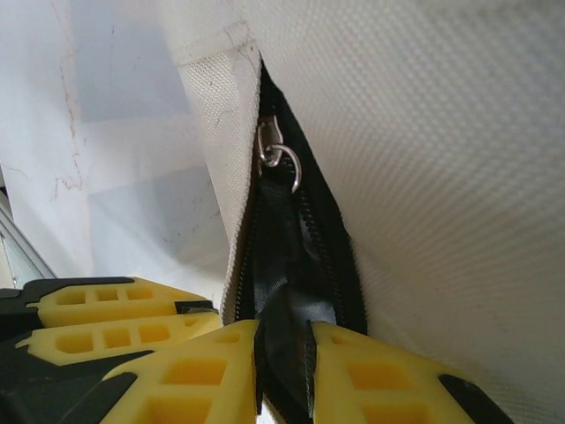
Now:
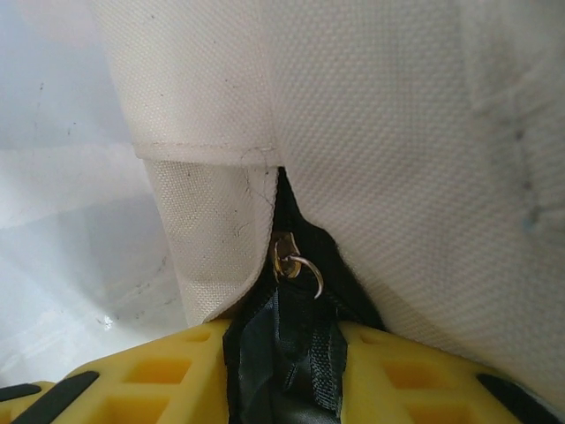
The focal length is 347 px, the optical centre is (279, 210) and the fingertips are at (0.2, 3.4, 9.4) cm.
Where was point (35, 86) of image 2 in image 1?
[108, 29]
